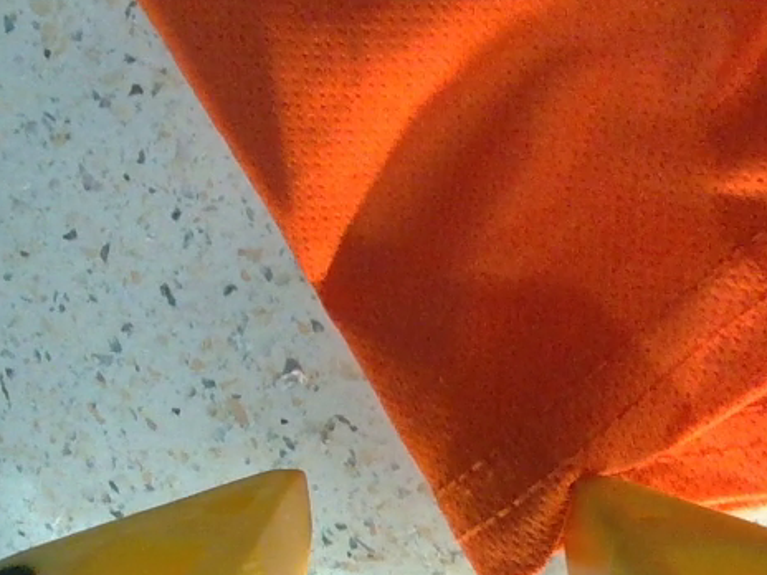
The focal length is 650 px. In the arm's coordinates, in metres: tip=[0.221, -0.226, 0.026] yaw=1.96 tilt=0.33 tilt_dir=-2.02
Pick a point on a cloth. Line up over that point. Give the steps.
Cloth: at (597, 147)
Where the gripper would land: (447, 478)
Error right in the image ≈ 0.020 m
Error up in the image ≈ 0.051 m
Image right, in the arm's axes = (cos(yaw), sin(yaw)) = (cos(1.96), sin(1.96)) = (-0.379, 0.925)
Image up, in the arm's axes = (-sin(yaw), cos(yaw)) = (-0.925, -0.379)
Move = error right * image right + error up * image up = 0.020 * (-0.379, 0.925) + 0.051 * (-0.925, -0.379) = (-0.055, -0.001) m
Goal = tip + move = (0.221, -0.226) + (-0.055, -0.001) = (0.166, -0.227) m
Distance to move = sqrt((-0.055)^2 + (-0.001)^2) = 0.055 m
Lined up before the move (within 0.02 m)? 0.055 >= 0.02, so no
